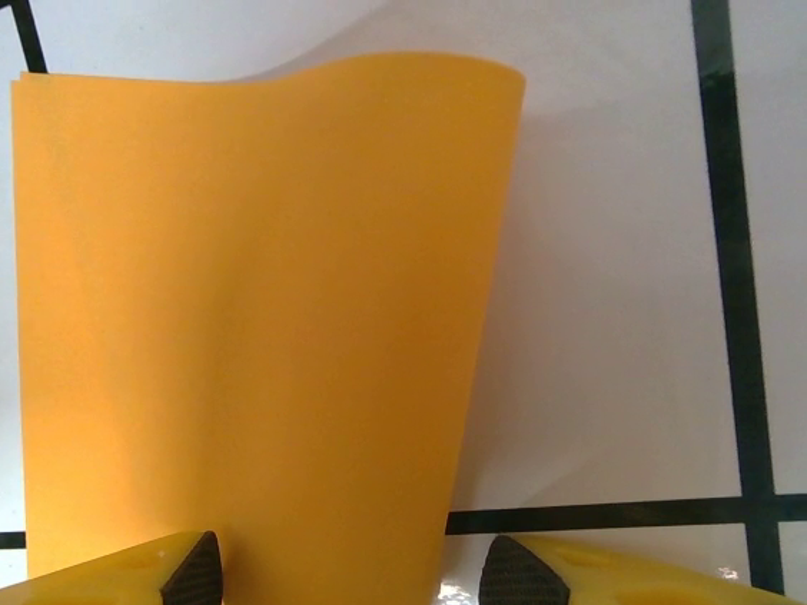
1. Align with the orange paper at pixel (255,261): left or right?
Left.
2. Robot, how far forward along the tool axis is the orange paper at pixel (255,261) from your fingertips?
2.0 centimetres.
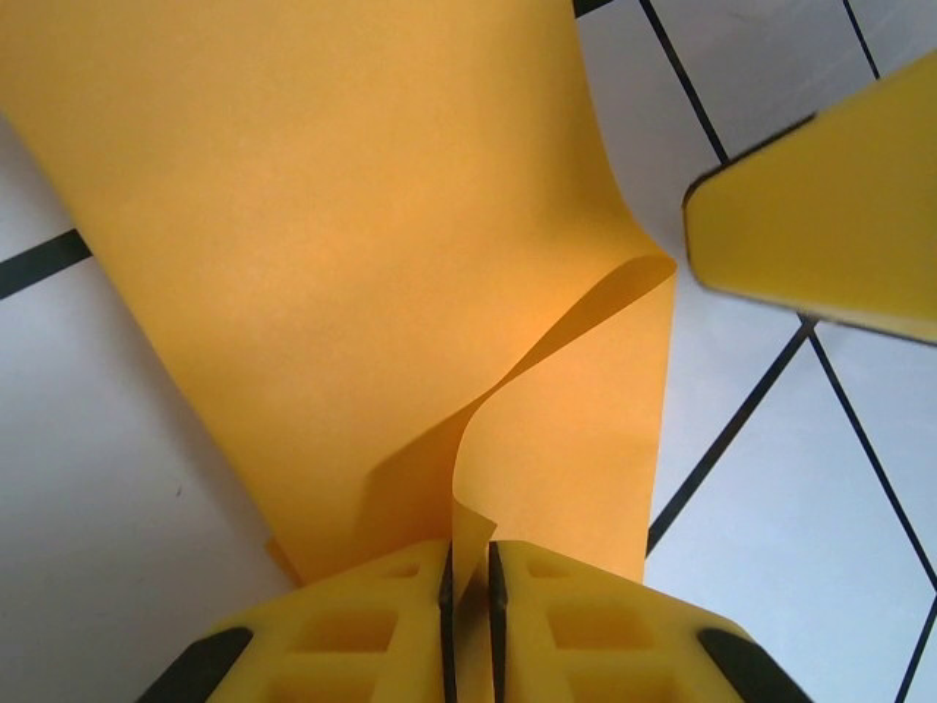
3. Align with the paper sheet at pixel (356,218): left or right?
Left.
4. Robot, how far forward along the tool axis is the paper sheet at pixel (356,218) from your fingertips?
2.4 centimetres.
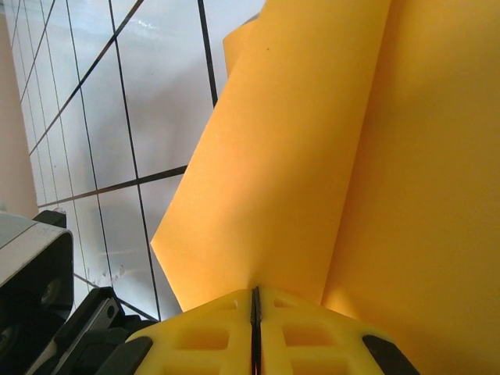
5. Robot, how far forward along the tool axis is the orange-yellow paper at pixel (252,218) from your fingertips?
1.1 centimetres.
